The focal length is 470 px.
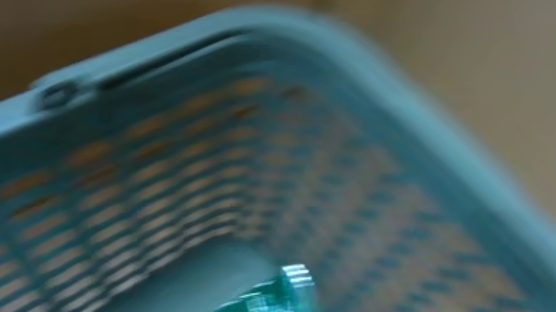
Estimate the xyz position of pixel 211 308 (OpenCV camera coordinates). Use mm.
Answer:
(-60, 139, 425)

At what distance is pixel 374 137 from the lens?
0.296 metres

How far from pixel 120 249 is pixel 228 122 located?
5.09 inches

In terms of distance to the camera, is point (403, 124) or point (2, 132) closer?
point (2, 132)

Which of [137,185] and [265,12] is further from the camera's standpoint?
[137,185]

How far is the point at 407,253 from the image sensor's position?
32.2 cm

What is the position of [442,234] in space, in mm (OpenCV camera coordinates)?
(105, 50, 289)

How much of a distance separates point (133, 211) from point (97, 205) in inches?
1.35

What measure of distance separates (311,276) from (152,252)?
14.6 cm

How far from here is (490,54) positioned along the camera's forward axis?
52.0 centimetres

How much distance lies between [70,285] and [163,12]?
0.782ft

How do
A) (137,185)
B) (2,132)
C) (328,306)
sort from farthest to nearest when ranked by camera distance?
(328,306), (137,185), (2,132)

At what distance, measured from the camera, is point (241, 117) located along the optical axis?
1.126 feet

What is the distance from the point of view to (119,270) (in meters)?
0.383

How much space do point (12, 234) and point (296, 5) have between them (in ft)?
1.210

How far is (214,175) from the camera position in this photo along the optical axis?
383mm

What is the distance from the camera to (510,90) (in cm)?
51.5

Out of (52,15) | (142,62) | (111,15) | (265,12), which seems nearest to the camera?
(142,62)

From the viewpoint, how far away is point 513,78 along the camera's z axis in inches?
19.94

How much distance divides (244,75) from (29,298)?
209mm

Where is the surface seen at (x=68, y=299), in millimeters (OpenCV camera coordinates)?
(-156, 108, 360)

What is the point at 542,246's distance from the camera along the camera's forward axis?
237 millimetres

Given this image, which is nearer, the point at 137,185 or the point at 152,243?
the point at 137,185
